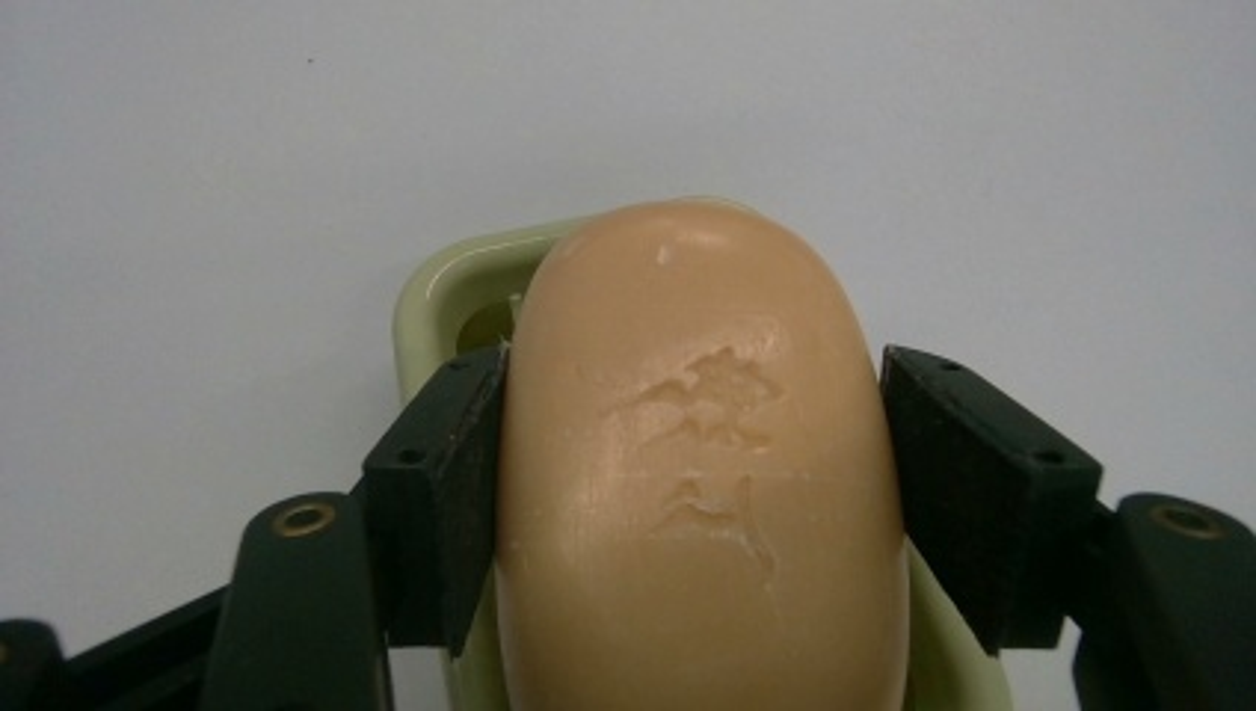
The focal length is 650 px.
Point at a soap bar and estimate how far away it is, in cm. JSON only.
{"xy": [703, 543], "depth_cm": 7.4}
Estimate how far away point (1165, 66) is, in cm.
22.3
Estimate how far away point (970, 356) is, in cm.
16.4
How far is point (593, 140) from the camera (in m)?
0.191
